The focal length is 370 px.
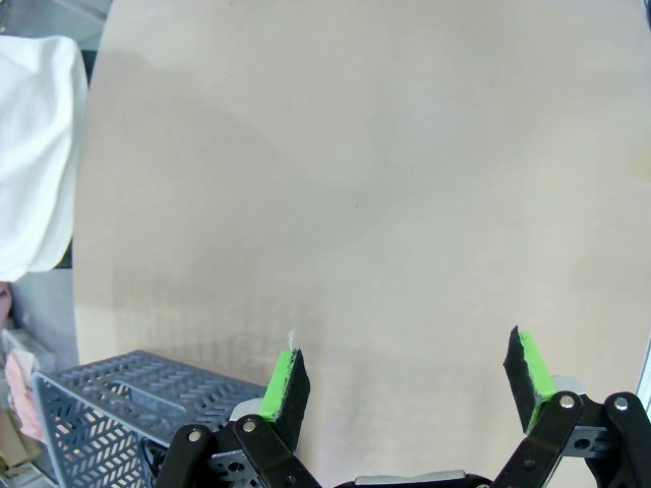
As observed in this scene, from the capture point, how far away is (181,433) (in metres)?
0.088

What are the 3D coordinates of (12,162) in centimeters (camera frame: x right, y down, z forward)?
(-36.0, -10.1, 30.2)

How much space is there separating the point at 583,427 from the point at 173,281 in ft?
1.093

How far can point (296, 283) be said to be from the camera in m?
0.291

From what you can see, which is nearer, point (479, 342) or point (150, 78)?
point (479, 342)

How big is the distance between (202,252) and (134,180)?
0.380 feet

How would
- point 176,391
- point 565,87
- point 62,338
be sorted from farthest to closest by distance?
point 62,338 → point 176,391 → point 565,87

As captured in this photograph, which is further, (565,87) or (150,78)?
(150,78)

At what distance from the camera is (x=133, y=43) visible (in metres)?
0.337

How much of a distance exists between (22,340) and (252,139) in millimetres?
2501

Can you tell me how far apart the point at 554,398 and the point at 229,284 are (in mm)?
271

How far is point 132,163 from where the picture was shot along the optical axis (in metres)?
0.339

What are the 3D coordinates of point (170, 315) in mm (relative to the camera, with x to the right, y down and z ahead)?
(-152, 64, 333)

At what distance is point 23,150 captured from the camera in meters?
0.308

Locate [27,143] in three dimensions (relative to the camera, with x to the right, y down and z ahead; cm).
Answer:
(-34.2, -12.2, 30.9)

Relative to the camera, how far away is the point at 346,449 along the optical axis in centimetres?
28.7

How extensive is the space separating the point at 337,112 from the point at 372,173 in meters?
0.057

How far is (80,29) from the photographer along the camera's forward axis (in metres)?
1.568

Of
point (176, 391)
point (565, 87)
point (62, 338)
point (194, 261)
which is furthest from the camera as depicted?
point (62, 338)

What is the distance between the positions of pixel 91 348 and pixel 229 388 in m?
0.225

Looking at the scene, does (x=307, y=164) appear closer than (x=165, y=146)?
Yes

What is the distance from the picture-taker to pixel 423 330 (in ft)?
0.865

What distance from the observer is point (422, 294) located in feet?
0.861
